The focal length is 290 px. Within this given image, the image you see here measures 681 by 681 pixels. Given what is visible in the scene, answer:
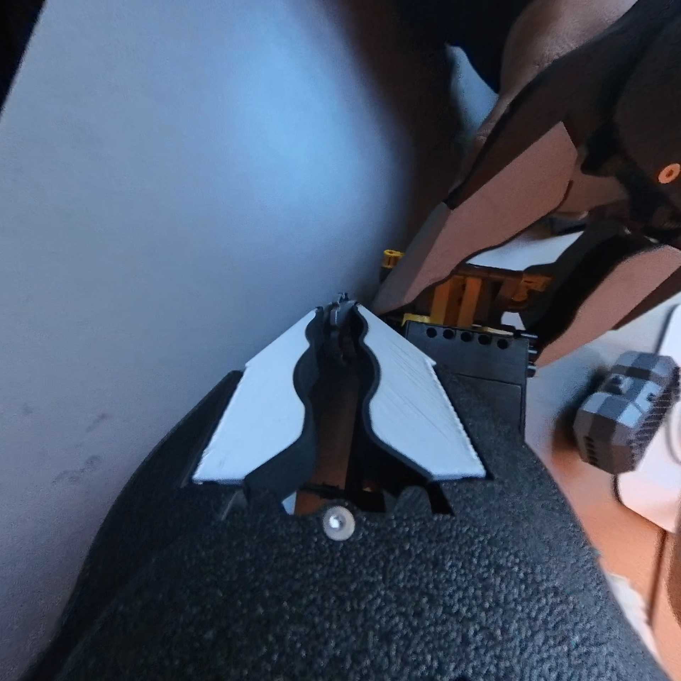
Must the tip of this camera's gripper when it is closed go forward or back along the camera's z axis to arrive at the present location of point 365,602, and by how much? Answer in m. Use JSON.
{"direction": "back", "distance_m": 0.110}

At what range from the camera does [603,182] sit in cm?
11.5

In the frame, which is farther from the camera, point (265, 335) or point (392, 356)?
point (265, 335)

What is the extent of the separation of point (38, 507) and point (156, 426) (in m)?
0.053

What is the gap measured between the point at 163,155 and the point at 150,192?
0.019 metres

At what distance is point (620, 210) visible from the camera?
12.7cm

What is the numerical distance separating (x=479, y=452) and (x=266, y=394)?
59 mm

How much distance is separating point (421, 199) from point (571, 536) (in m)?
0.187

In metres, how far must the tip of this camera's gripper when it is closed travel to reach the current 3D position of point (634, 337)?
0.318

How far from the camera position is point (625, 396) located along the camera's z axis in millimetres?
223

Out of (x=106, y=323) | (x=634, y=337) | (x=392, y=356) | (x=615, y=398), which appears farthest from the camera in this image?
(x=634, y=337)

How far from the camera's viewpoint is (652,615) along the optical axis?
306mm

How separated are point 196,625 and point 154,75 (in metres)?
0.200

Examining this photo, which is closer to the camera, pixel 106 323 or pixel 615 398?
pixel 106 323

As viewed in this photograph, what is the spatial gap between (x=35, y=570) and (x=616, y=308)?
0.281 metres

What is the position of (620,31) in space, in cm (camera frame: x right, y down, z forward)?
(8.1, -8.9, 8.3)

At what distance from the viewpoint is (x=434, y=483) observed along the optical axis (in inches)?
2.46

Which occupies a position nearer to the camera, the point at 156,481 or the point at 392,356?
the point at 156,481

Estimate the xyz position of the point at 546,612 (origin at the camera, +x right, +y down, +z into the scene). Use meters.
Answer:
(0.030, 0.040, 0.042)

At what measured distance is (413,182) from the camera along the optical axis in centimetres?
18.6

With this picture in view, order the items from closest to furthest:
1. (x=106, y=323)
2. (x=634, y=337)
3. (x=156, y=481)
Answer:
(x=156, y=481) → (x=106, y=323) → (x=634, y=337)

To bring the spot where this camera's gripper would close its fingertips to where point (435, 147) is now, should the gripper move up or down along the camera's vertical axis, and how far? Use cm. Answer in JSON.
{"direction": "up", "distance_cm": 11.5}

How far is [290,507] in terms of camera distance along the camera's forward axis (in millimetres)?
159

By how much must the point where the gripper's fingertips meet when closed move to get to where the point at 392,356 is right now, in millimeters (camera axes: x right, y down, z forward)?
(19, 20, -52)

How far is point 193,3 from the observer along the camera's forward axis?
137 mm

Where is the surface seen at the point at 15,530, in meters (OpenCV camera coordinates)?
(-0.137, 0.080, 0.120)

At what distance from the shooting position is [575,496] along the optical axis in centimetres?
25.4
